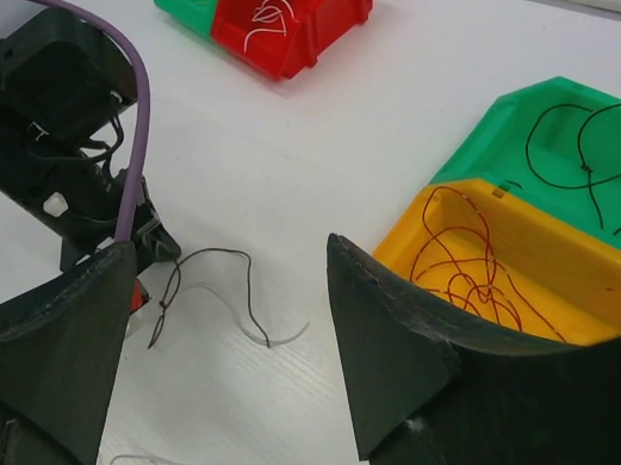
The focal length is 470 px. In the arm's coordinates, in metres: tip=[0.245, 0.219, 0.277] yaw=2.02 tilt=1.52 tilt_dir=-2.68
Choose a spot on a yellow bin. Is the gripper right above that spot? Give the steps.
Yellow bin: pixel (476, 246)
Going straight down, the gripper lands at: (313, 416)
Offset right in the image ≈ 0.144 m
Offset up in the image ≈ 0.114 m
Image right, in the arm's axes = (cos(yaw), sin(yaw)) = (cos(2.02), sin(2.02)) = (-0.434, 0.901)
Image up, in the arm's axes = (-sin(yaw), cos(yaw)) = (-0.901, -0.434)
Move = offset right × image right + offset up × image up = 0.144 × (-0.434, 0.901) + 0.114 × (-0.901, -0.434) = (-0.165, 0.080) m
Target = tip + move = (0.245, 0.219) + (-0.165, 0.080) = (0.080, 0.299) m
Length of the move = √((-0.165)² + 0.080²) = 0.183 m
Lined up (within 0.02 m)? 0.183 ≥ 0.02, so no
